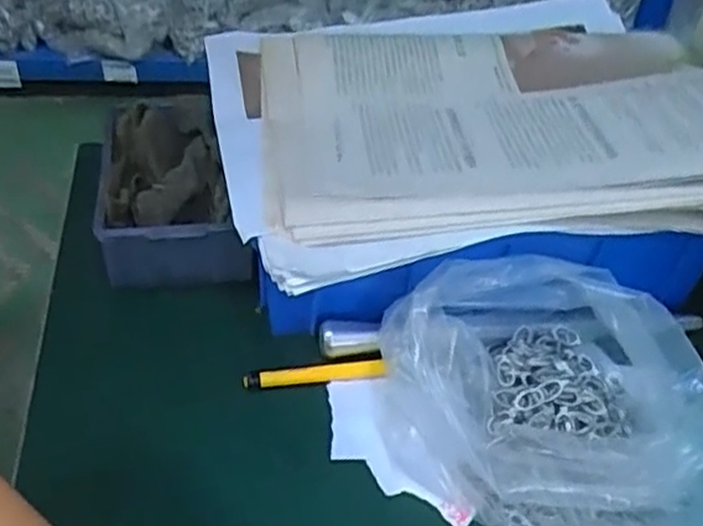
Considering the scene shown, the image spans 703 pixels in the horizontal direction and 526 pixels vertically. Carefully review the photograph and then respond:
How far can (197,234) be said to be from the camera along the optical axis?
1.442ft

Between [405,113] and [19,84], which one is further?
[19,84]

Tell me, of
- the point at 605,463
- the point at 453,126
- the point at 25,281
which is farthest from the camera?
the point at 25,281

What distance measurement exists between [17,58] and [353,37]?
2.166 meters

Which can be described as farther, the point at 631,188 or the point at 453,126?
the point at 453,126

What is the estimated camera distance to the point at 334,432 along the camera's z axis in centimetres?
40.0

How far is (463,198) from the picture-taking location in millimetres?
373

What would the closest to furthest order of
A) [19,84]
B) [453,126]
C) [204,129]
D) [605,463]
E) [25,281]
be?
[605,463] → [453,126] → [204,129] → [25,281] → [19,84]

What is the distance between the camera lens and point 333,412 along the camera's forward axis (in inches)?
16.16

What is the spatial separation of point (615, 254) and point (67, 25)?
2321 millimetres

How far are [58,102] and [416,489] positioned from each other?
2314 mm

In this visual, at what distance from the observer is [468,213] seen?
370mm

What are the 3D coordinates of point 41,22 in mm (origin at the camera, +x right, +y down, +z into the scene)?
(-1055, -816, 2501)

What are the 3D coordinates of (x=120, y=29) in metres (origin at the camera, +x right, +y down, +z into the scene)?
(-0.682, -0.690, 2.178)

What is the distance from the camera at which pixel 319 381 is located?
42.4cm

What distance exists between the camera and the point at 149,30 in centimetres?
209.3

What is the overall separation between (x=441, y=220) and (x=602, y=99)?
0.149 m

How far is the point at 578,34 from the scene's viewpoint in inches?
20.28

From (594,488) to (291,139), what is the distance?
24.4 cm

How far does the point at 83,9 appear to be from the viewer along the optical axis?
2.239m

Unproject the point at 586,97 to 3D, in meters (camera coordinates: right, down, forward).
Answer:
(0.139, -0.098, 0.446)

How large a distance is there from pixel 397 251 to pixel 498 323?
0.327ft

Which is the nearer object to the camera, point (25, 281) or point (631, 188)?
point (631, 188)
